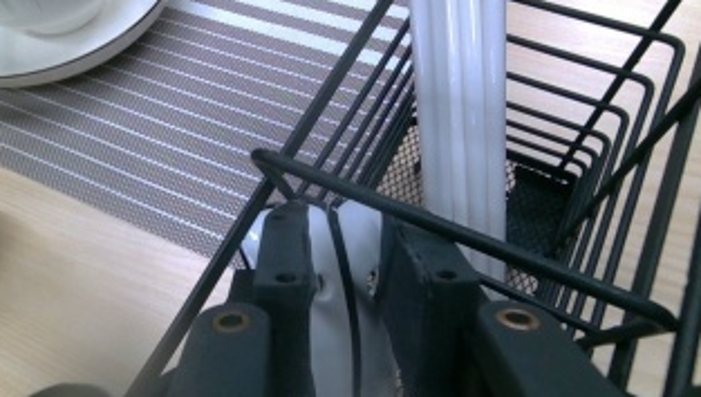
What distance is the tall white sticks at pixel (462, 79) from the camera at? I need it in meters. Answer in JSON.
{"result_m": 0.150}

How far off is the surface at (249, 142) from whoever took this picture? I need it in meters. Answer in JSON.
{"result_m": 0.275}

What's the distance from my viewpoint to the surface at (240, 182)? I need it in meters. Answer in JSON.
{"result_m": 0.260}

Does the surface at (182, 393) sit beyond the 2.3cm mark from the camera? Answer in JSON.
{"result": true}

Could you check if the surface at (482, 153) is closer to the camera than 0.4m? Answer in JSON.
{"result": true}

